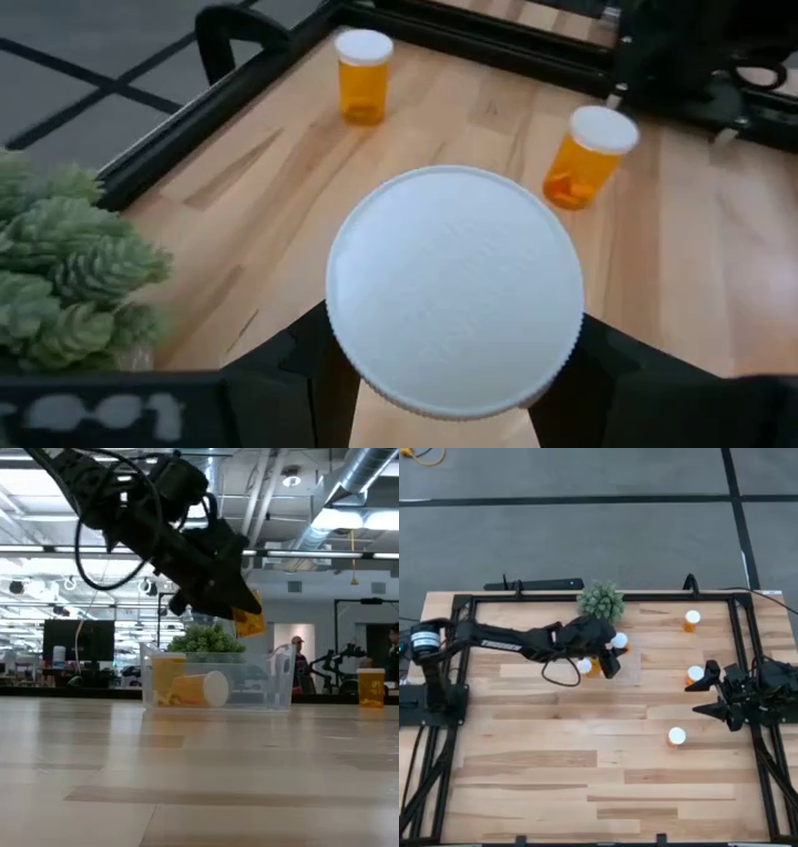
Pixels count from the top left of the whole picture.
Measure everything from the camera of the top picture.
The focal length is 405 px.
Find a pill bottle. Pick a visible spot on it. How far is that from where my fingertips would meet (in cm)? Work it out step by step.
Where the fingertips would meet: pixel (439, 299), depth ≈ 11.0 cm
Pill bottle: pixel (456, 289), depth ≈ 6.9 cm
Ahead = object depth - fingertip depth = 6.9 - 11.0 = -4.1 cm
Right of the fingertips ≈ -0.1 cm
Down from the fingertips ≈ -0.9 cm
Distance = sqrt(ahead^2 + right^2 + down^2) = sqrt((-4.1)^2 + (-0.1)^2 + (-0.9)^2) = 4.2 cm
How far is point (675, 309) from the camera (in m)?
0.264
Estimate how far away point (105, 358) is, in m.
0.134
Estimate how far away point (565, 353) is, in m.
0.067
